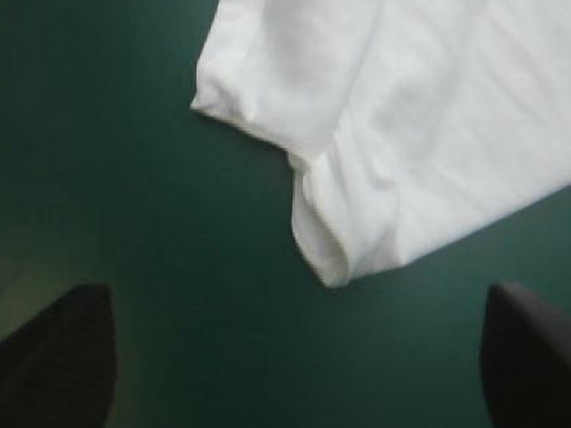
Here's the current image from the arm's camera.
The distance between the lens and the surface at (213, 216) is 29.1 centimeters.
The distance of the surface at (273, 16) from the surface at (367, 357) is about 15.7 centimeters.
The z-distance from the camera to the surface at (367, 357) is 29.2 centimeters.
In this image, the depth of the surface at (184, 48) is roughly 29.1 centimeters.
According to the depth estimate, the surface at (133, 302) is 29.1 centimeters from the camera.
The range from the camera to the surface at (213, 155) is 29.1 centimeters.
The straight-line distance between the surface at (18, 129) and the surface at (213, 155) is 8.8 centimeters.
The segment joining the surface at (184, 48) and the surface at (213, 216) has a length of 7.8 centimeters.
